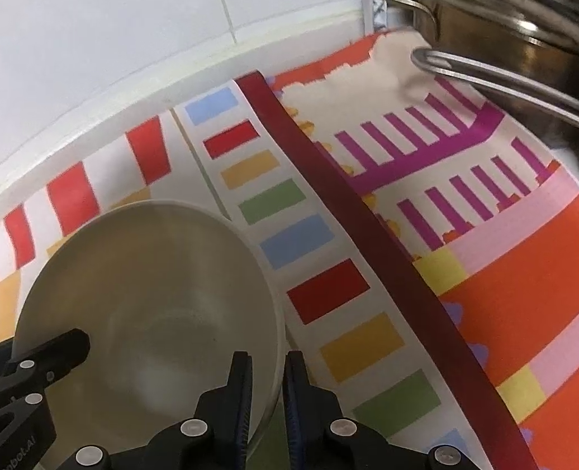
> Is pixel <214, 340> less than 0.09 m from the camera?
Nope.
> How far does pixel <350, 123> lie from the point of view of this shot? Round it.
About 0.24 m.
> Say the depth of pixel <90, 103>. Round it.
About 0.24 m.
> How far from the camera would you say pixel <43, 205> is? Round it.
About 0.23 m.
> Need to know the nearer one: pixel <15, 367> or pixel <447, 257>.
Pixel <15, 367>.
